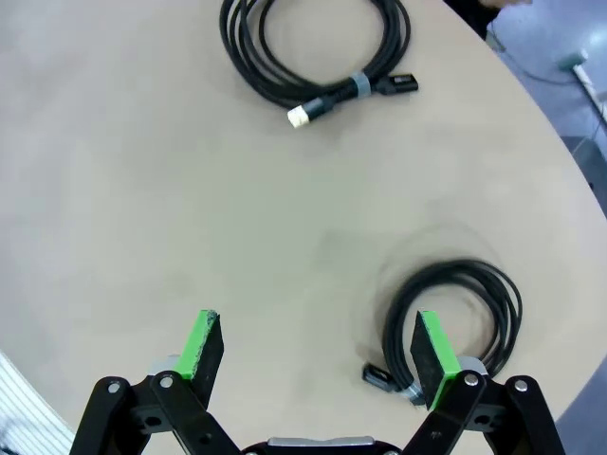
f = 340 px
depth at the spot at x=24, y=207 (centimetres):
26
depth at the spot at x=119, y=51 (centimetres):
25
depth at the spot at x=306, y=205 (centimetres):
27
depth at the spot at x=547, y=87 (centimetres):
116
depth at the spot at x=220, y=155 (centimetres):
26
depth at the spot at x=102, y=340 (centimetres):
27
